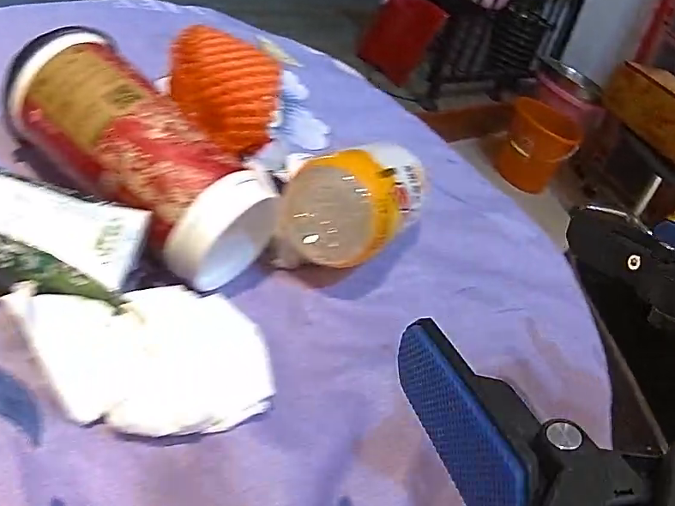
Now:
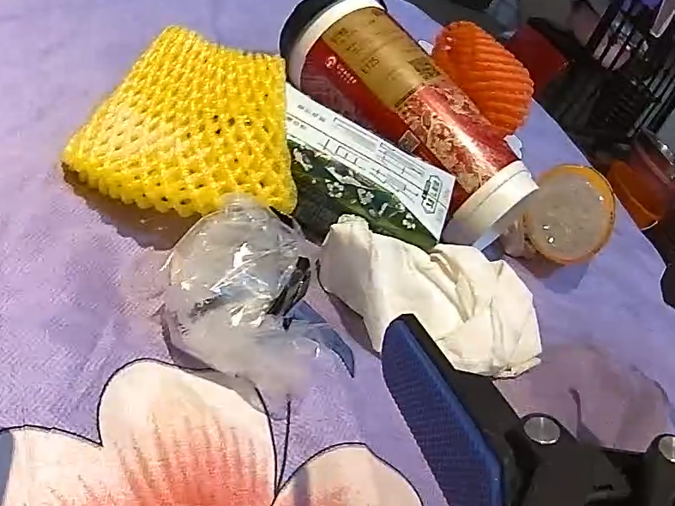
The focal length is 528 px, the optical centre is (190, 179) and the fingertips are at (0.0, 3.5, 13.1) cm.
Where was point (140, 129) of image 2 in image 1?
out of view
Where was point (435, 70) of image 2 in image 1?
[136, 95]
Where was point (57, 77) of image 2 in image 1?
out of view
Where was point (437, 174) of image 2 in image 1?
[121, 216]
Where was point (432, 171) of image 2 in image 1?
[115, 213]
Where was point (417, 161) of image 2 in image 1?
[96, 207]
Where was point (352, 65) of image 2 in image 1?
[52, 114]
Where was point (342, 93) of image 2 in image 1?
[48, 145]
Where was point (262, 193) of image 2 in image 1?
out of view
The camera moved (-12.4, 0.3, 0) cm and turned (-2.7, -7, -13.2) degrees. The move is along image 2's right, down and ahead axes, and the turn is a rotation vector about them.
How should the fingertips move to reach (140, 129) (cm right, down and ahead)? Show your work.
In image 1: out of view, so can't triangulate
Estimated depth: about 22.1 cm
Right of the camera = (x - centre x) * depth / focal length = (140 - 190) * 22.1 / 528 = -2.1 cm
Down from the camera = (y - centre y) * depth / focal length = (129 - 179) * 22.1 / 528 = -2.1 cm
From the fingertips = (right, down, depth) - fingertips = (-2.1, -2.1, 22.1) - (0.0, 3.5, 13.1) = (-2.1, -5.6, 9.0) cm
Between the fingers? no
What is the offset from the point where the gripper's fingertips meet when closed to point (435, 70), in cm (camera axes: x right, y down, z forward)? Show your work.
In image 1: (136, 95)
Lens distortion: too large to triangulate
Estimated depth: about 27.7 cm
Right of the camera: about 14.1 cm
Down from the camera: about -6.3 cm
From the fingertips = (right, down, depth) - fingertips = (14.1, -6.3, 27.7) - (0.0, 3.5, 13.1) = (14.1, -9.8, 14.6) cm
Between the fingers? no
